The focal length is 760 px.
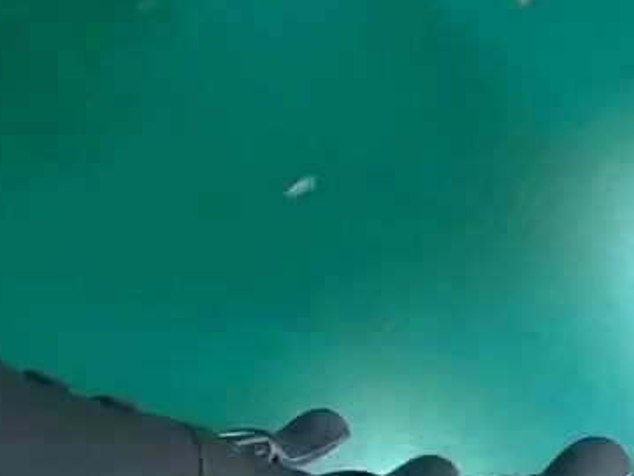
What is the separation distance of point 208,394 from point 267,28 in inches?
4.85

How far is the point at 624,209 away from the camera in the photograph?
11.11 inches

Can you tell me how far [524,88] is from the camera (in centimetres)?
23.2

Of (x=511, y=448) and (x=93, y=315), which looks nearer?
(x=93, y=315)

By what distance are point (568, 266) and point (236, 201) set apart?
14.1 centimetres

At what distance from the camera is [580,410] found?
353mm

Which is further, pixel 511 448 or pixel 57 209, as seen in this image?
pixel 511 448

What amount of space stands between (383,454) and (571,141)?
0.151 m

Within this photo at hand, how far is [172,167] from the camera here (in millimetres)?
207

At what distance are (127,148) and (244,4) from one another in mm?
46

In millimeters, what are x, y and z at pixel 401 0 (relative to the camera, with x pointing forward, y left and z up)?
(203, -23, 62)

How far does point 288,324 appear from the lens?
25.2 cm

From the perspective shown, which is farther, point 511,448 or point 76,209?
point 511,448

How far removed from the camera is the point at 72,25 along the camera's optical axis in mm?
179

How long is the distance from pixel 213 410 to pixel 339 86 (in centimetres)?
11.9

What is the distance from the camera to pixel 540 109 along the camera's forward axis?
0.239 metres

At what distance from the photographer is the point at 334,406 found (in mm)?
284

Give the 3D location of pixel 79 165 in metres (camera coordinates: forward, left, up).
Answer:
(0.198, 0.057, 0.017)

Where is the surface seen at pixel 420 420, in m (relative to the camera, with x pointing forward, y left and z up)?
(0.309, -0.043, -0.076)

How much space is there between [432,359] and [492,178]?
0.079m

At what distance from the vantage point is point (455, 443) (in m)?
0.329
